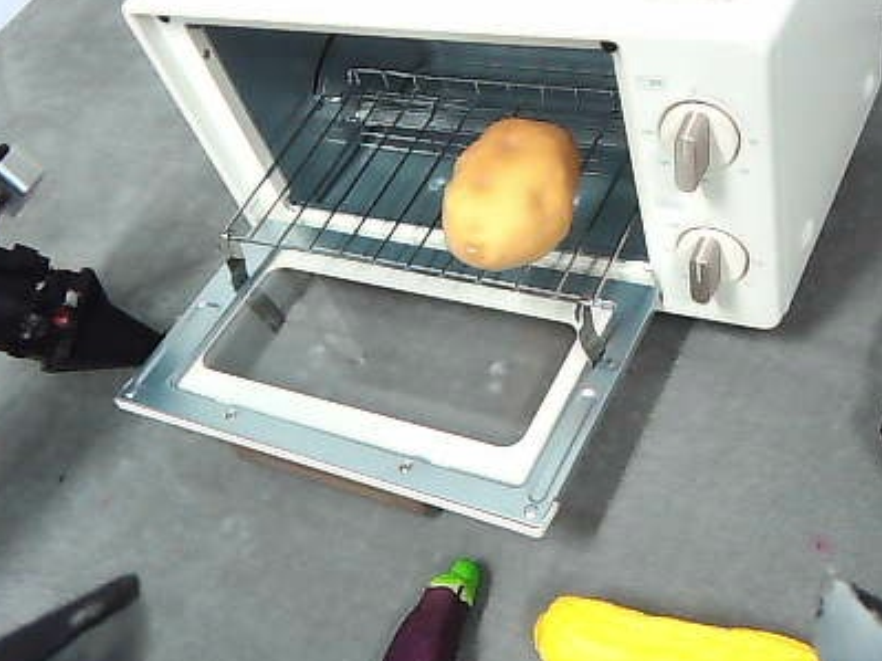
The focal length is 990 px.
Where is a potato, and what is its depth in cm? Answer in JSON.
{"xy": [509, 195], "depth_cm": 48.3}
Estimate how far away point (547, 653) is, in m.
0.444
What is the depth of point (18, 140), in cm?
88.5
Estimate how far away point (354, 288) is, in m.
0.667
